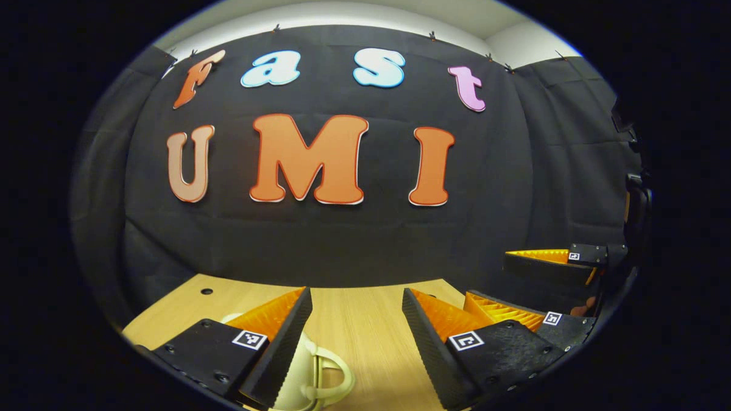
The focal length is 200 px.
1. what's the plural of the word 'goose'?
geese
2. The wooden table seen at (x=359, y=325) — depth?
Looks like 0.500m.
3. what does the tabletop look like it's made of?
it looks like it's made of light wood.
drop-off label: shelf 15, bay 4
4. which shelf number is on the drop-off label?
the label says shelf 15.
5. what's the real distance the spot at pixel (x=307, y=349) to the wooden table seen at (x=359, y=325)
Somewhere around 0.191m.
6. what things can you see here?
letters, black curtain, table, mug, grippers
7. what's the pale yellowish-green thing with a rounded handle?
it looks like a mug or cup.
